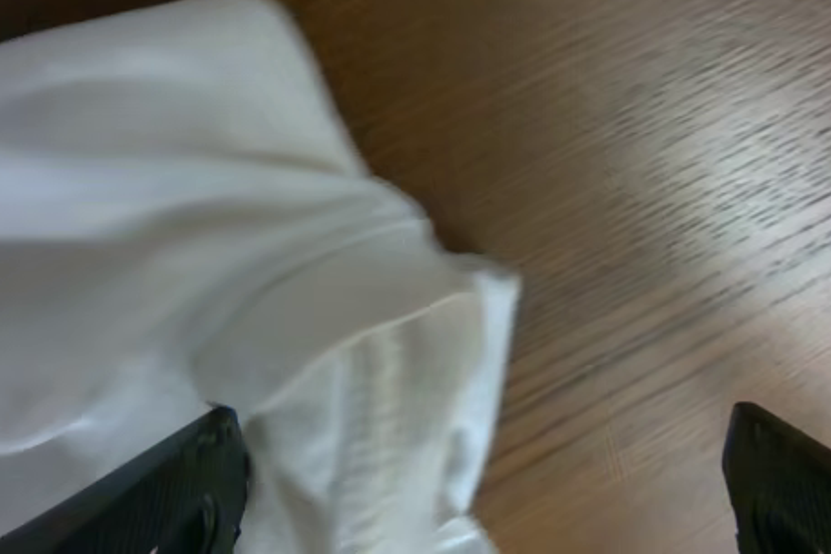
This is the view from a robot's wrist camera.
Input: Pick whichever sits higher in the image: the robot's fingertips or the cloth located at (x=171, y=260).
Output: The cloth located at (x=171, y=260).
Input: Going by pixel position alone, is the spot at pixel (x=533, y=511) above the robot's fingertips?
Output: No.
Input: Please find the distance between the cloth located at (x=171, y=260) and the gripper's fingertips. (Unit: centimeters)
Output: About 7.3 centimeters.
